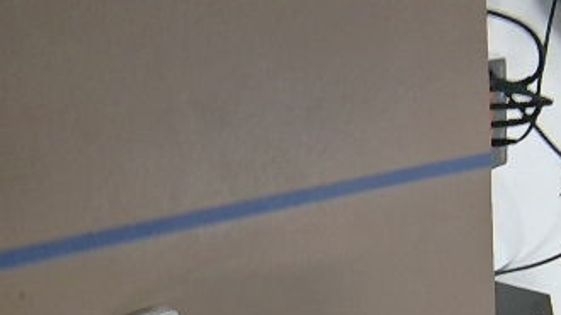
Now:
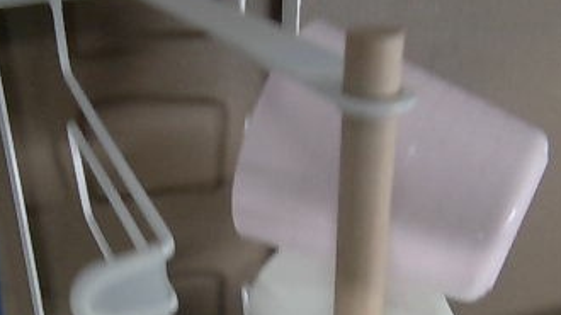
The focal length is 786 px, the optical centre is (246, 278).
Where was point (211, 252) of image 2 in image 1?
out of view
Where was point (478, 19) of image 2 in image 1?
[328, 294]
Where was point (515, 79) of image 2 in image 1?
out of view
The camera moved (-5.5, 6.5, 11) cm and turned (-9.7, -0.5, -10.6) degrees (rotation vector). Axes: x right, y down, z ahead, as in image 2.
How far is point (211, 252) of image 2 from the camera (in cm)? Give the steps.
Same point in image 1: out of view, so can't triangulate
Depth ≈ 38.6 cm
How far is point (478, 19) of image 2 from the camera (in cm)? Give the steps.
Same point in image 1: (328, 294)
Lens distortion: small
Corrected for the turn = (328, 294) rotated by (9.7, 0.5, 10.6) degrees = (344, 176)
Parallax in y = 176 - 19 = 157 px
Pixels from centre = 176 - 278 = -102 px
Depth = (focal length * move down - pixels from centre * move ahead) / parallax = (786 * 6.5 - (-102) * 11) / 157 = (5109 - (-1122)) / 157 = 6231 / 157 = 39.7 cm
